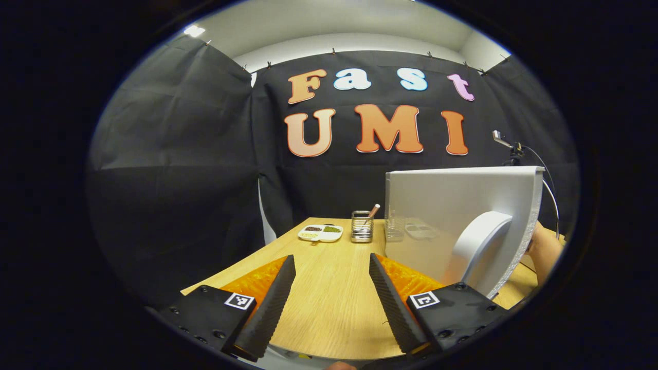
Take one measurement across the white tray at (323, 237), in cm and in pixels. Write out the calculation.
Real size ≈ 16.5 cm
Edge pixels: (298, 232), (342, 234)
Size in pixels = √((342 − 298)² + (234 − 232)²) = 44 px
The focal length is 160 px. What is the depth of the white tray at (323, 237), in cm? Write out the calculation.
Depth = focal length × real size / size in pixels = 160 × 16.5 / 44 = 60.0 cm
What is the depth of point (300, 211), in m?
1.032
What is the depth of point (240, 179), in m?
0.826
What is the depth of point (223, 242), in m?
0.673
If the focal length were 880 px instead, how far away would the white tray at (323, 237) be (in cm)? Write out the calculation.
Depth = focal length × real size / size in pixels = 880 × 16.5 / 44 = 330.0 cm
